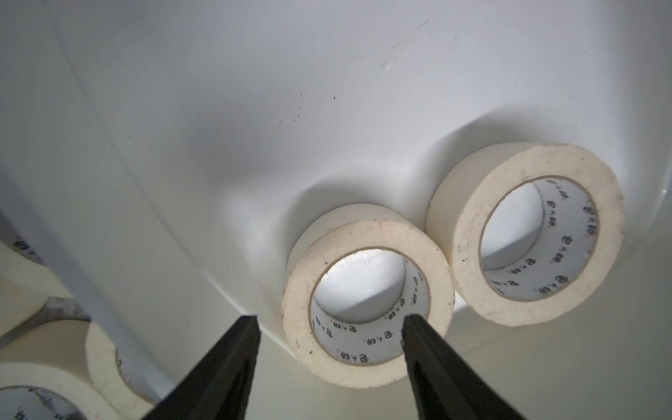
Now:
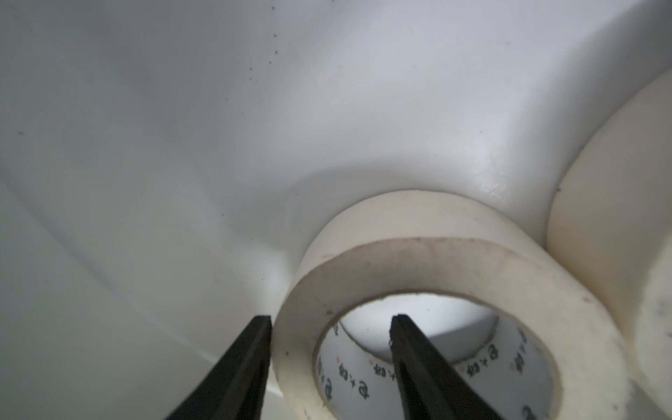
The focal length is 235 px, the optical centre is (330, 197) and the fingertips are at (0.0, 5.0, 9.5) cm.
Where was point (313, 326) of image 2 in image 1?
[315, 273]
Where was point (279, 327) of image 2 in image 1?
[294, 275]
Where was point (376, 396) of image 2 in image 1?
[336, 337]
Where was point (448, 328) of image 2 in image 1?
[379, 290]
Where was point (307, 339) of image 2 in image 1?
[310, 279]
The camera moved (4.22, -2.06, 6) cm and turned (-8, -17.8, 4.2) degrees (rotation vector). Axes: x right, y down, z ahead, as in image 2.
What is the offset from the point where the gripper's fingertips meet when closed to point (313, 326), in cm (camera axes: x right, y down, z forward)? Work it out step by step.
Same point in image 1: (315, 273)
Lens distortion: small
Without the rotation = (315, 273) rotated by (8, 17.8, -4.2) degrees = (393, 238)
Parallax in y = 238 - 326 = -88 px
Pixels from centre = 238 - 197 = 41 px
Depth = (focal length × move down - pixels from centre × move ahead) / parallax = (235 × (-2.06) - 41 × 6) / (-88) = (-484.1 - 246) / (-88) = -730.1 / (-88) = 8.3 cm
Right of the camera ≈ -0.6 cm
Down from the camera ≈ 4.3 cm
From the fingertips = (right, down, depth) - fingertips = (-0.6, 4.3, 8.3) - (0.0, 5.0, 9.5) = (-0.6, -0.7, -1.2) cm
If I closed now, would that point be between the fingertips? maybe
